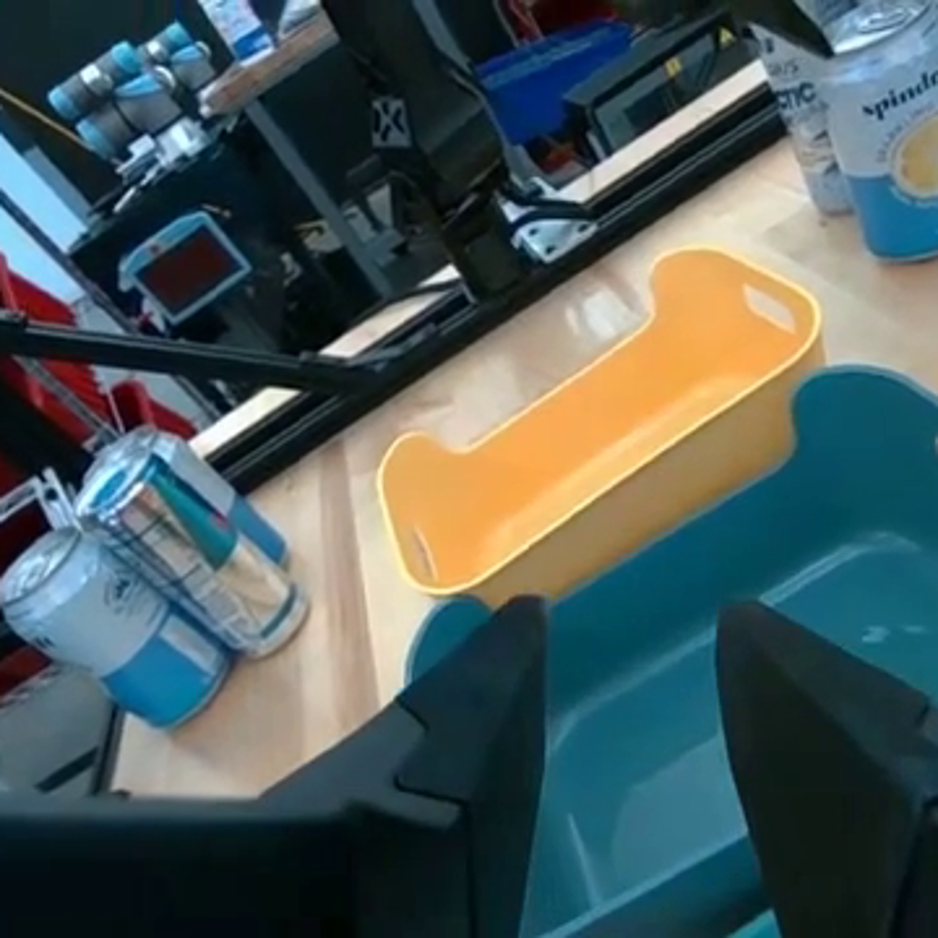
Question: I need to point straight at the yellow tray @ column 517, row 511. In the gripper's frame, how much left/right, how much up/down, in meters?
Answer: left by 0.031 m / down by 0.128 m

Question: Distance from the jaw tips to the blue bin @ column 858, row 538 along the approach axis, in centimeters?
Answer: 21.2 cm

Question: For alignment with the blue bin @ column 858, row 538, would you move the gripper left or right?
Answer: right

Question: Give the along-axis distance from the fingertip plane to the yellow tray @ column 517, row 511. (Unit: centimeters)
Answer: 33.7 cm

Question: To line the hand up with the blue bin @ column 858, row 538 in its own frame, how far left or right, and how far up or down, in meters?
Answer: right by 0.111 m / down by 0.086 m

